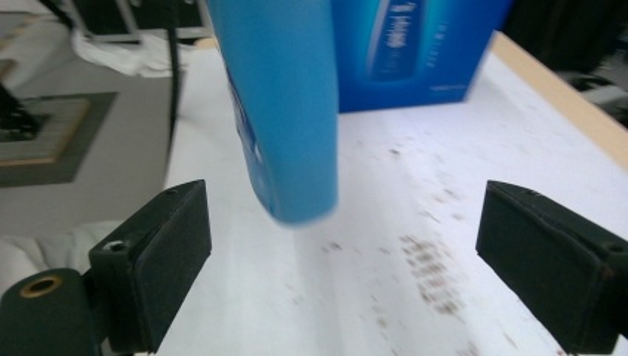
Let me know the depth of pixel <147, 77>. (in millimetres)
1707 mm
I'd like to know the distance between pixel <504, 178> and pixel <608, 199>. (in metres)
0.100 m
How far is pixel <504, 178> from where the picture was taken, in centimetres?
34.7 cm
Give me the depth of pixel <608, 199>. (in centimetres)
32.9 cm
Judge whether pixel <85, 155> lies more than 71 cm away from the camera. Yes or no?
Yes
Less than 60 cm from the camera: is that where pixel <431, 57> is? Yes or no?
Yes
